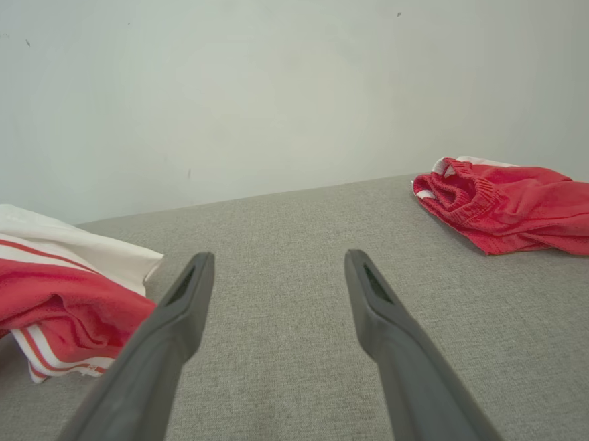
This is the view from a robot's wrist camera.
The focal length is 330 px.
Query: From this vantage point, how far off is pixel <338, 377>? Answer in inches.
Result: I'd estimate 7.5 in.
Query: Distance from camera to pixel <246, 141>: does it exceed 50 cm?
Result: yes
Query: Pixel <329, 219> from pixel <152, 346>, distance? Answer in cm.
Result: Close to 30.1 cm.
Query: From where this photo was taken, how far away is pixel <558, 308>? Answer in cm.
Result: Maybe 22.3 cm.
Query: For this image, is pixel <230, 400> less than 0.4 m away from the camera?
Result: yes
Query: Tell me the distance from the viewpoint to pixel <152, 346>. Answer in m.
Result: Close to 0.073 m.
